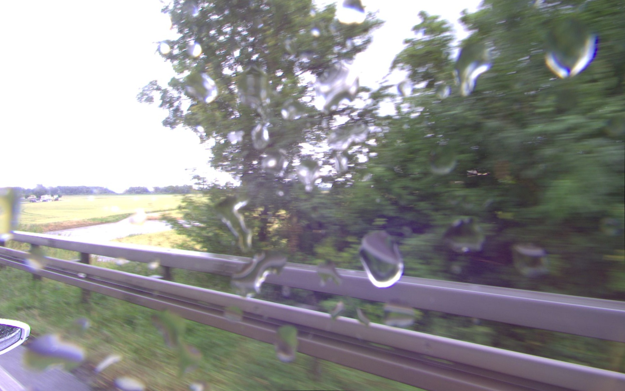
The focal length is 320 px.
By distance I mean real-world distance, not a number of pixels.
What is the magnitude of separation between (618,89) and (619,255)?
5.96 ft

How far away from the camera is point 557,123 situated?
329cm

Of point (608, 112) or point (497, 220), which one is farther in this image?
point (497, 220)

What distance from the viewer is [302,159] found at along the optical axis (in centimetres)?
509

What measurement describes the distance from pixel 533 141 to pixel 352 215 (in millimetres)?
2489

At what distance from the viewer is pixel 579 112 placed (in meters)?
3.35

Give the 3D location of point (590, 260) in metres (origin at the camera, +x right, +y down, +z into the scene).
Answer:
(2.98, 0.61, 3.43)

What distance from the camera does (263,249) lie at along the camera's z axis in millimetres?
5267

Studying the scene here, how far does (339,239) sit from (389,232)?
4.69 feet

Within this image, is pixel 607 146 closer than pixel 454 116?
Yes

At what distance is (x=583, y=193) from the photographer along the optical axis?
3.00 meters

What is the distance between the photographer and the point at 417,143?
216 inches

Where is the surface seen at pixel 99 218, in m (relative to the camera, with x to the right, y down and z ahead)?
(-45.04, 3.51, 67.52)

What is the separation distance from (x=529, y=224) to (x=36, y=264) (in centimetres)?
699

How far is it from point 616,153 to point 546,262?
4.16 ft

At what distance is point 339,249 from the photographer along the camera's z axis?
527 cm

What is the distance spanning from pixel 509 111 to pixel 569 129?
2.42 ft

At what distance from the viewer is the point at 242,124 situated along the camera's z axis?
623cm

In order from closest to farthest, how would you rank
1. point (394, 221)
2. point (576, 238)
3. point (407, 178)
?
point (576, 238)
point (394, 221)
point (407, 178)

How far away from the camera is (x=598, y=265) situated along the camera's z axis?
343 cm

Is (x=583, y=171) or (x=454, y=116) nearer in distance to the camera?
(x=583, y=171)

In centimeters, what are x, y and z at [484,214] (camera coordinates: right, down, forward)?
(216, 16, 401)

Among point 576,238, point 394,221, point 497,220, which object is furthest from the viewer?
point 394,221
